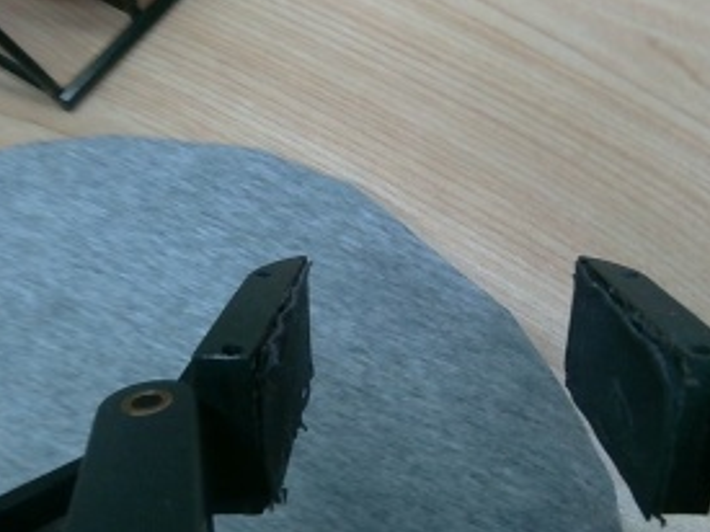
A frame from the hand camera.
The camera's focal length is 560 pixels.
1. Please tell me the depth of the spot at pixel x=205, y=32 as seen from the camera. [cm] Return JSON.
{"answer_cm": 16.6}
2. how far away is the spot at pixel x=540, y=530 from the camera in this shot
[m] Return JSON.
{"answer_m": 0.108}
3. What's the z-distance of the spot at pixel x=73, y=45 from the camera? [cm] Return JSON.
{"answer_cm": 16.7}
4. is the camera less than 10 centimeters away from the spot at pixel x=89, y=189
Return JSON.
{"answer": false}
